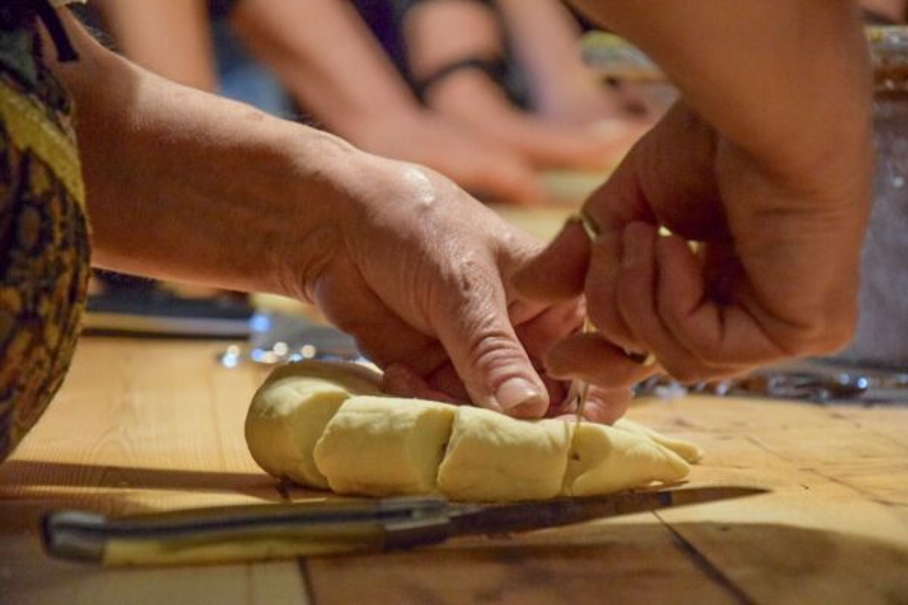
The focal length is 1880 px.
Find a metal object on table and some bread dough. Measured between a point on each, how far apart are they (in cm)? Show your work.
Metal object on table: pixel (333, 524), depth ≈ 53.2 cm
Bread dough: pixel (441, 443), depth ≈ 61.9 cm
Offset in the image plane ≈ 3.4 cm
Depth offset = 61.9 - 53.2 = 8.7 cm
Distance = √(offset in the image plane² + depth offset²) = √(3.4² + 8.7²) = 9.3 cm
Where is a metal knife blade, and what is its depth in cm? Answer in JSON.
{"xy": [584, 510], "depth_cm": 57.0}
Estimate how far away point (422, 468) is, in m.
0.613
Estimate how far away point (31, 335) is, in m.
0.528
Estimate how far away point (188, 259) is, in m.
0.740
